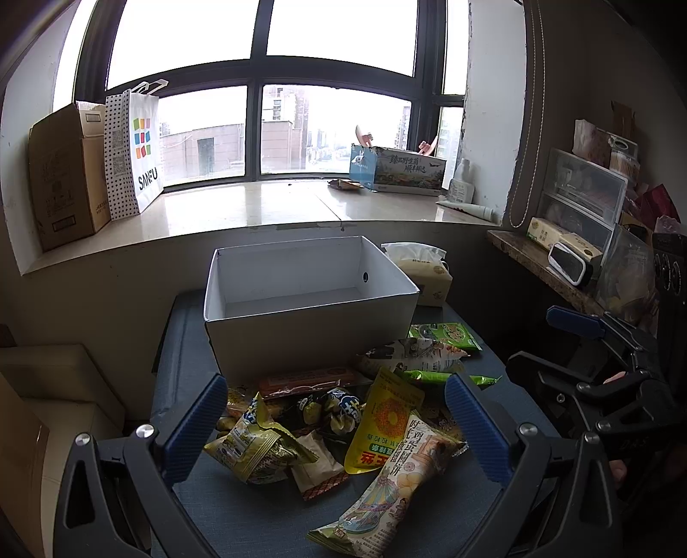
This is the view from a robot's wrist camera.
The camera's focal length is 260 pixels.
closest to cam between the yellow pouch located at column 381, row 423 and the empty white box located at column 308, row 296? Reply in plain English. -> In this photo, of the yellow pouch located at column 381, row 423 and the empty white box located at column 308, row 296, the one closer to the camera is the yellow pouch.
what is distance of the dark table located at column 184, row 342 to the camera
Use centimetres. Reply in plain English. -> From the viewpoint of this photo, the dark table located at column 184, row 342 is 39.7 cm away.
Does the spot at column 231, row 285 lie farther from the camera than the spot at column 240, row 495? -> yep
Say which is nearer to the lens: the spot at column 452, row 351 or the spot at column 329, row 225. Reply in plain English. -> Of the spot at column 452, row 351 and the spot at column 329, row 225, nearest the camera position is the spot at column 452, row 351.
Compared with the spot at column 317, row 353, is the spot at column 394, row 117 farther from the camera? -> yep
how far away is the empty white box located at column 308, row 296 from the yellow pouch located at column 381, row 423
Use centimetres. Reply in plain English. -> The distance separating the yellow pouch located at column 381, row 423 and the empty white box located at column 308, row 296 is roughly 31.8 cm.
